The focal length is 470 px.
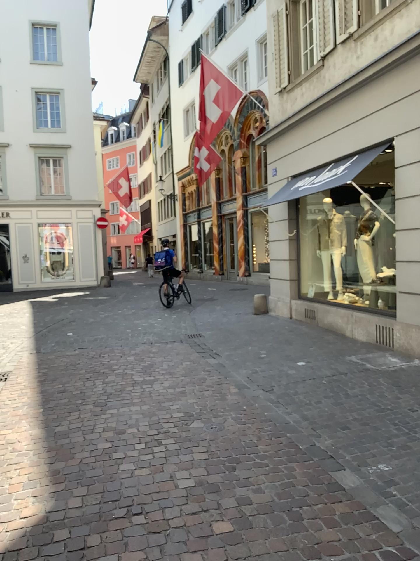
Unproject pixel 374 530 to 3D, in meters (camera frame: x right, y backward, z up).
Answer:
(0.90, -2.57, -1.38)

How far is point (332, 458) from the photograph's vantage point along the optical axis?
3426 millimetres

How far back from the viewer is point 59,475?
3.22 m

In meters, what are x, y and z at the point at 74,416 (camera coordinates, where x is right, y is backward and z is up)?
(-1.28, -4.38, -1.28)

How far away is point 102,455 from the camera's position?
3.50 m

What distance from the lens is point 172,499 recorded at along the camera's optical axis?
9.41 feet

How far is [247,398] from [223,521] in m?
2.14

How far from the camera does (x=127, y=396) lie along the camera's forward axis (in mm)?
4914

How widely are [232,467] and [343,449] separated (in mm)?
901

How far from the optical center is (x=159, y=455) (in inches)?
137

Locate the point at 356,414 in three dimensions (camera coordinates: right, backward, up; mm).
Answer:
(1316, -4227, -1220)

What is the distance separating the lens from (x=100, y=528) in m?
2.61

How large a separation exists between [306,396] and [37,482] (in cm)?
266

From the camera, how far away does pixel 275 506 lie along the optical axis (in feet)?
9.19

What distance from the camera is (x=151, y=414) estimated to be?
4359 millimetres
